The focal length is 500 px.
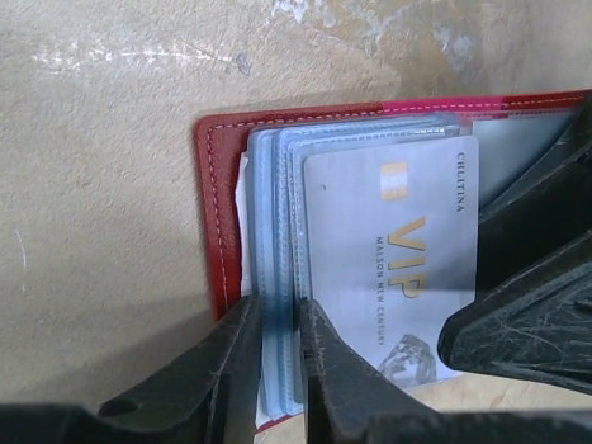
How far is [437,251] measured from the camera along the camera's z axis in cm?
15.4

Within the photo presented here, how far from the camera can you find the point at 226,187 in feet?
0.458

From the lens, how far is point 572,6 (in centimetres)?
21.0

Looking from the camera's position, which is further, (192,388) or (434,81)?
(434,81)

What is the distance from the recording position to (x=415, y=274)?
154mm

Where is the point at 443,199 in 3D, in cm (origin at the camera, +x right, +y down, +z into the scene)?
(4.5, -0.7, 15.0)

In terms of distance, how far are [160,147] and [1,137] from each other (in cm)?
3.5

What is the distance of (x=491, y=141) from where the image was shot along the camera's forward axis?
164mm

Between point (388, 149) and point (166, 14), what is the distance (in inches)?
2.71

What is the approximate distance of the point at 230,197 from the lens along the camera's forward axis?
141 mm

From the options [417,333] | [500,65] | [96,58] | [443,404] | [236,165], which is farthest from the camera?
[443,404]

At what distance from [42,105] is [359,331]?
0.350 ft

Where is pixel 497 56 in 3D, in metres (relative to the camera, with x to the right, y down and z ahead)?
(0.079, -0.064, 0.190)

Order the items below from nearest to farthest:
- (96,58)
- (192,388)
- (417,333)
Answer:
(192,388), (96,58), (417,333)

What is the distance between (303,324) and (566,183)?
3.80 inches

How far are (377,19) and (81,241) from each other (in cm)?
11.0

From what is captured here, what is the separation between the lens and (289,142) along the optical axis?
136 millimetres

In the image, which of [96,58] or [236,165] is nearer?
[96,58]

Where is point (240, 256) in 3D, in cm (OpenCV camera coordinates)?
(-1.6, 1.0, 14.6)

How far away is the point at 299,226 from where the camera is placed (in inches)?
5.57

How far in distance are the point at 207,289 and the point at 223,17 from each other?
2.97 inches

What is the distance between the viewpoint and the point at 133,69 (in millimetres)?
121

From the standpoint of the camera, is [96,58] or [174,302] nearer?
[96,58]
